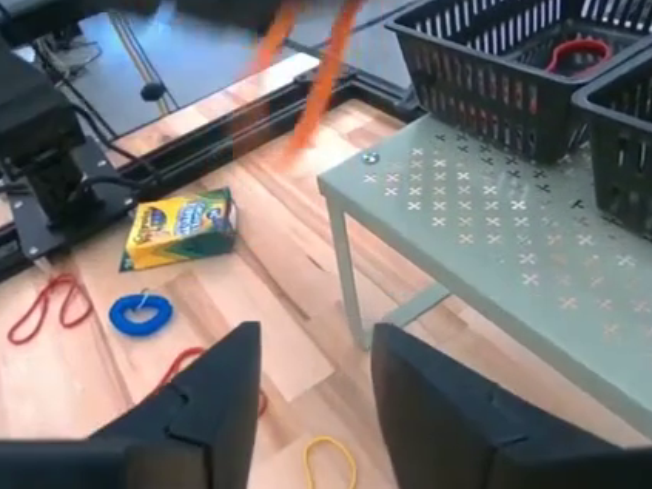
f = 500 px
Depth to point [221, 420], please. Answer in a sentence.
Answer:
Relative to the camera, point [221, 420] sits at a depth of 6.4 cm.
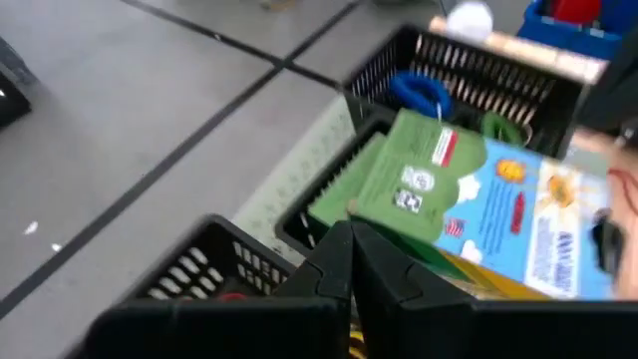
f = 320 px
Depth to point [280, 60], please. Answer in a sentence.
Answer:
Relative to the camera, point [280, 60] sits at a depth of 196.8 cm.
